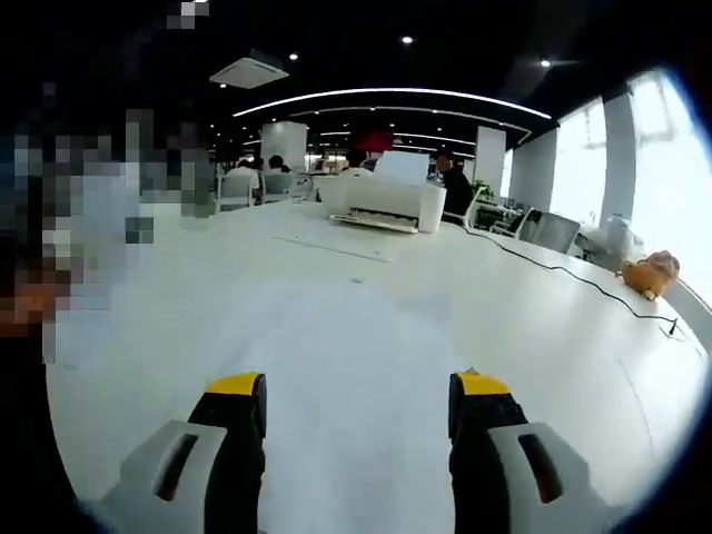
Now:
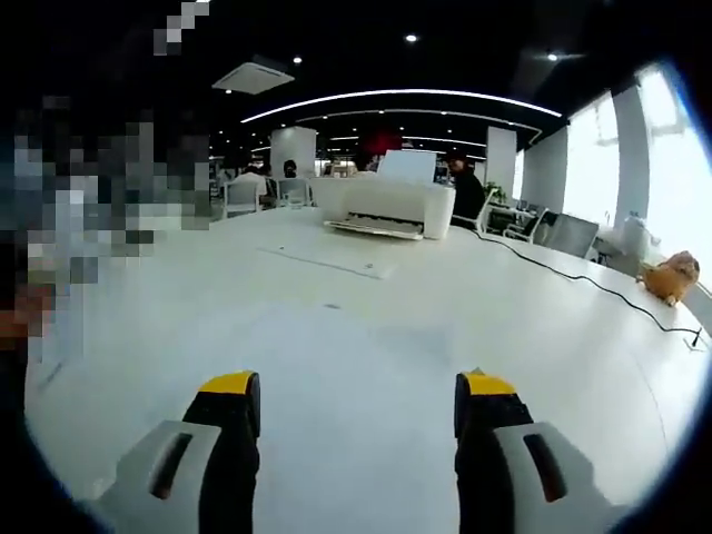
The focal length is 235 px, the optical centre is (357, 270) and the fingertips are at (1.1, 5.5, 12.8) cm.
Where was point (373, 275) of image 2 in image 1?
[380, 260]
